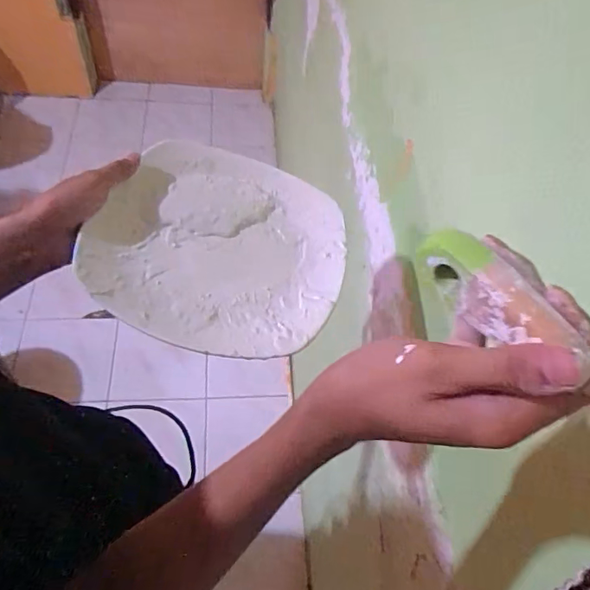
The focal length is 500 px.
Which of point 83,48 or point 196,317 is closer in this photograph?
point 196,317

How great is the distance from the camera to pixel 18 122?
220.0 centimetres

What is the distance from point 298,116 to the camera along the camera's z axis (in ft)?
8.05

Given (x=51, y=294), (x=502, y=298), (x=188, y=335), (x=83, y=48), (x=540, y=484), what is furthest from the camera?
(x=83, y=48)

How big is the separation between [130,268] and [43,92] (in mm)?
2331

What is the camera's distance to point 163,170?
505mm

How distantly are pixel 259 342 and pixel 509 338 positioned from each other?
0.797 ft

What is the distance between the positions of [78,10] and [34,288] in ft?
4.17

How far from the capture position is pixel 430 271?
237 mm

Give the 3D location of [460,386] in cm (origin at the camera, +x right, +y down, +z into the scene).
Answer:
(6.9, 3.8, 20.8)

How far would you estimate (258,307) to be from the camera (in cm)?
45.1

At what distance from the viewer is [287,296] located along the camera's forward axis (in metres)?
0.47

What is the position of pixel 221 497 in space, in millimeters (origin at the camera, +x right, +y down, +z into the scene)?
(-45, 125, 308)

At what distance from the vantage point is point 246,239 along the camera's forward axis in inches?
19.52

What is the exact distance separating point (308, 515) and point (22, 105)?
2.14m

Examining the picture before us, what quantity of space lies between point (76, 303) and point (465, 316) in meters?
1.65

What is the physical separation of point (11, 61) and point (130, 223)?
227.5 centimetres

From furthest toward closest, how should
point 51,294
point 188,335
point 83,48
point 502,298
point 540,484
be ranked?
1. point 83,48
2. point 51,294
3. point 540,484
4. point 188,335
5. point 502,298

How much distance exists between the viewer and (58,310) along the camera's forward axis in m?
1.65

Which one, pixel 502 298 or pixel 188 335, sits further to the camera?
pixel 188 335

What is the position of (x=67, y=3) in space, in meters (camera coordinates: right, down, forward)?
(-0.942, -1.207, 2.067)

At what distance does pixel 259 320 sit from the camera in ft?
1.45
